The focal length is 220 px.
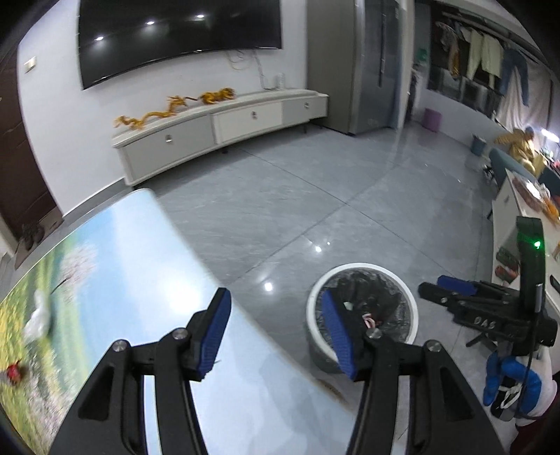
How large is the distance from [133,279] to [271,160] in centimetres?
132.1

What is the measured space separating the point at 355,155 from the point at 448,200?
783 mm

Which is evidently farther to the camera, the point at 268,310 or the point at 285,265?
the point at 285,265

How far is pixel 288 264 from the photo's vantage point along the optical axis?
798 millimetres

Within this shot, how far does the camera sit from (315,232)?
2.999 feet

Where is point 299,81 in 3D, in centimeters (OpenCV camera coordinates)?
(22.2, -153.9, 173.1)

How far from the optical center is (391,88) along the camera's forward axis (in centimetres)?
175.1

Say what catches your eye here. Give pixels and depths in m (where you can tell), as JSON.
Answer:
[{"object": "television", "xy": [174, 35]}, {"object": "landscape-print table", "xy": [122, 280], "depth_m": 0.219}, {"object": "bin", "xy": [409, 298], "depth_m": 0.398}, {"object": "low TV cabinet", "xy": [217, 129], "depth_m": 1.249}]

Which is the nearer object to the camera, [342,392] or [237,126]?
[342,392]

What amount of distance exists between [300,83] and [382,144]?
1003 mm

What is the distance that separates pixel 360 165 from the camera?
4.508 ft

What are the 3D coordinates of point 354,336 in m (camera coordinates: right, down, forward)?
(0.032, 0.042, 0.078)

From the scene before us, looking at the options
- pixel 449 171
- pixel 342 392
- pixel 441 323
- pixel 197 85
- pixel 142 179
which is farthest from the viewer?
pixel 449 171

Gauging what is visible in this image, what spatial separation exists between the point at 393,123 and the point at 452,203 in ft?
5.282

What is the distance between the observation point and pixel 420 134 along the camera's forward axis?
223.2 cm

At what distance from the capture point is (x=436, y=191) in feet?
3.918

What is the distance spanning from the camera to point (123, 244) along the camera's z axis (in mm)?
259

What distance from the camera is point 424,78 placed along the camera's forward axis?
226.9 cm
